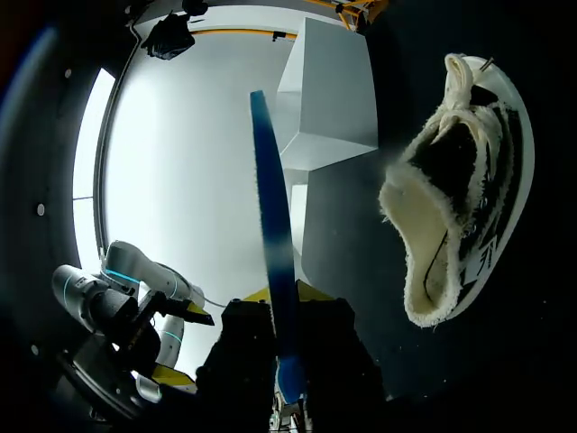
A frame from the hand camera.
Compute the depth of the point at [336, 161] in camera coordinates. I'd say 432 millimeters.
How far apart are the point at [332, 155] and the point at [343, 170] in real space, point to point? Close to 51 millimeters.
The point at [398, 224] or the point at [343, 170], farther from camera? I'd go with the point at [343, 170].
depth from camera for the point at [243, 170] 1408 millimeters from the camera.
